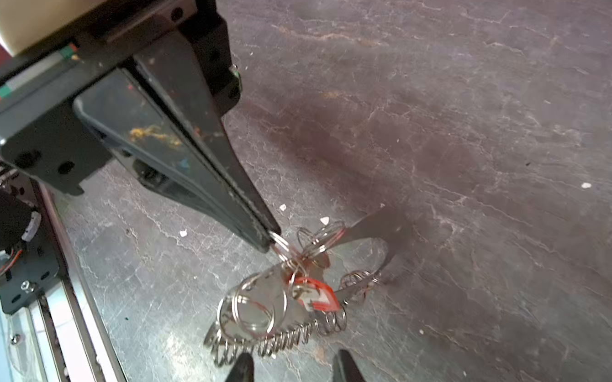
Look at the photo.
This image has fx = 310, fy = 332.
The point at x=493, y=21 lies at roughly 42 cm from the camera.
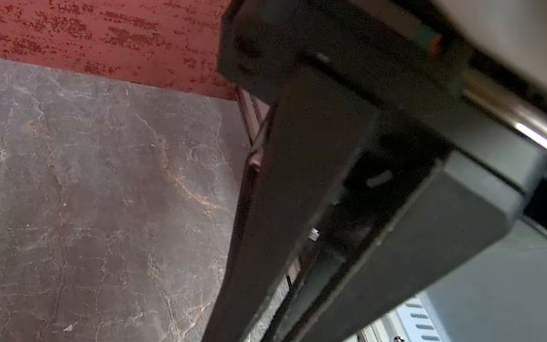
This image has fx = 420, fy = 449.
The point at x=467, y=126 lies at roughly 10 cm from the camera.
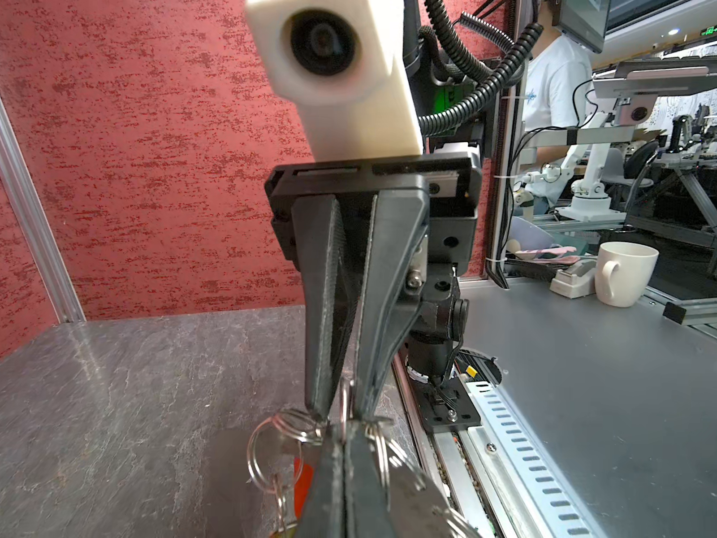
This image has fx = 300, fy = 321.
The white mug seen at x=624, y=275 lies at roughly 58 cm from the camera.
